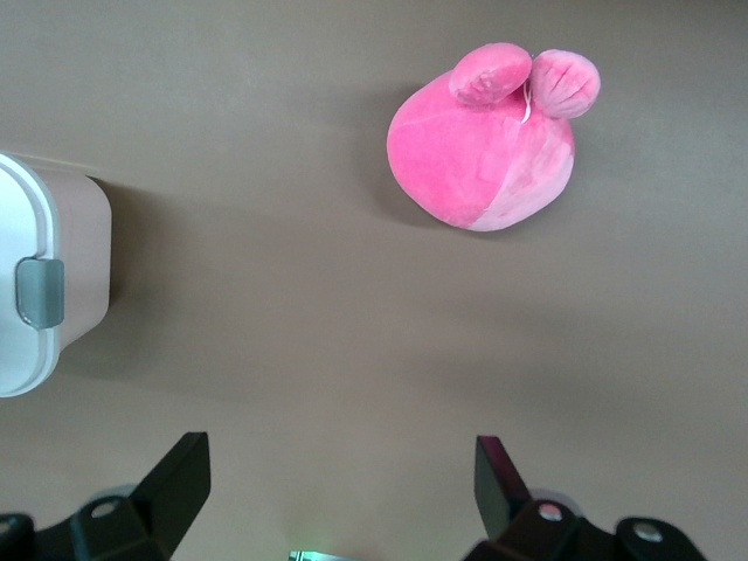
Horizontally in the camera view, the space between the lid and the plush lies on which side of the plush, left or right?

left

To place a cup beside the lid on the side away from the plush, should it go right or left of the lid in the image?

left

